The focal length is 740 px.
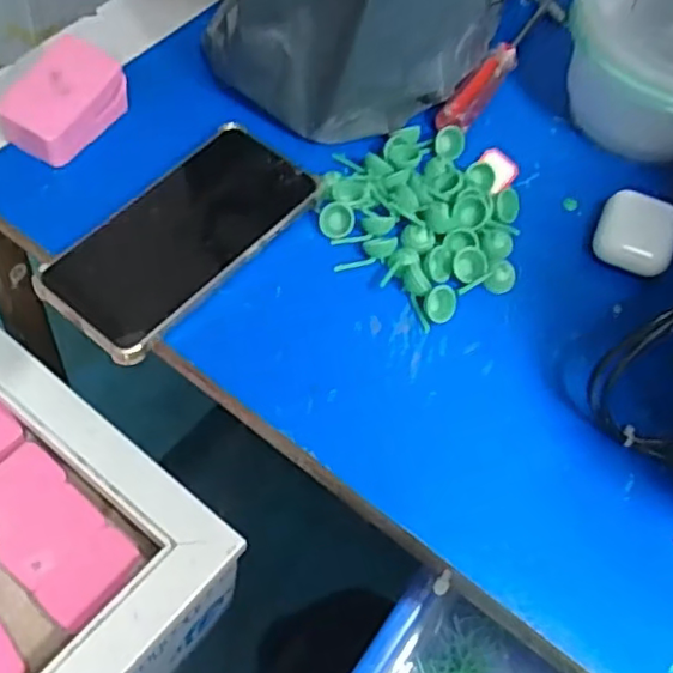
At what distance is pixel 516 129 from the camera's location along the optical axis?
0.53 m

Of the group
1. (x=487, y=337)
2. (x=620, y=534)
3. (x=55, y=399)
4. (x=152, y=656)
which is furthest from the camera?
(x=55, y=399)

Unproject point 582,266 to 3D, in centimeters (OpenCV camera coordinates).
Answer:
(14.2, -3.8, 46.7)

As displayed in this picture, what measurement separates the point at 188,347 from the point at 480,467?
164 mm

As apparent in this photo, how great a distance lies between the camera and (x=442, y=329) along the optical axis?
42.4 centimetres

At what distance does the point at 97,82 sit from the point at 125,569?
1.024 ft

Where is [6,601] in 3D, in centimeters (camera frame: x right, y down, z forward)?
(-23.0, 18.5, 47.5)

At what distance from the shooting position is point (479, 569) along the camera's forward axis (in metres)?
0.35

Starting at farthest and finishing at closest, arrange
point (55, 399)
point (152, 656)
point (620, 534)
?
point (55, 399), point (152, 656), point (620, 534)

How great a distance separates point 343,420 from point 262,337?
0.07 metres

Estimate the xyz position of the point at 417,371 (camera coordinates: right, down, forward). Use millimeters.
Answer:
(42, 21, 409)

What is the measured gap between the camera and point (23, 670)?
0.44 meters

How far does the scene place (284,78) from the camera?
0.46m

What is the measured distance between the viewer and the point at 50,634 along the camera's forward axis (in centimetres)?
46.1

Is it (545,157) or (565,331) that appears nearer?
(565,331)

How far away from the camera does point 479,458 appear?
387mm

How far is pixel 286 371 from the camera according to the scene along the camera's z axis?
0.40m

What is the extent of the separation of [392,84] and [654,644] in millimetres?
323

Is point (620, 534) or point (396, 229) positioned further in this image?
point (396, 229)

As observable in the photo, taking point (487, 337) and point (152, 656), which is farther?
point (152, 656)

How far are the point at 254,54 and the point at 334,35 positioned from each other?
58mm

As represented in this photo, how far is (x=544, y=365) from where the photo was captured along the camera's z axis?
1.392 feet

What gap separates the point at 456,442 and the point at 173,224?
0.32m
